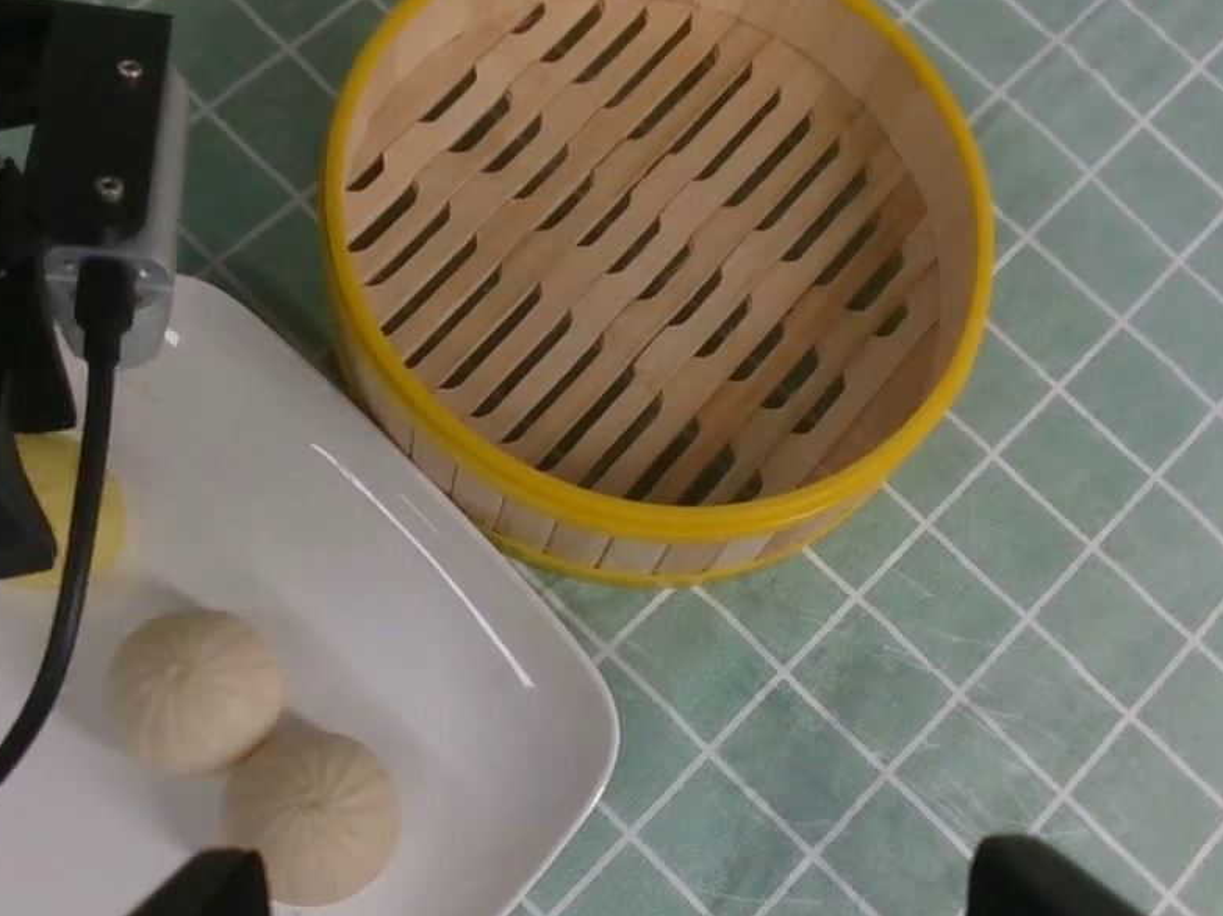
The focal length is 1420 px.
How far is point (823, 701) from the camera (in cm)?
49.1
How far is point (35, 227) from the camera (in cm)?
32.2
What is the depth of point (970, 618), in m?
0.507
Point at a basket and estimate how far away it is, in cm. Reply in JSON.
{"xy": [662, 218], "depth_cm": 50.9}
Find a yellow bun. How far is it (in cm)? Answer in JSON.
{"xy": [50, 452], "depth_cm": 40.2}
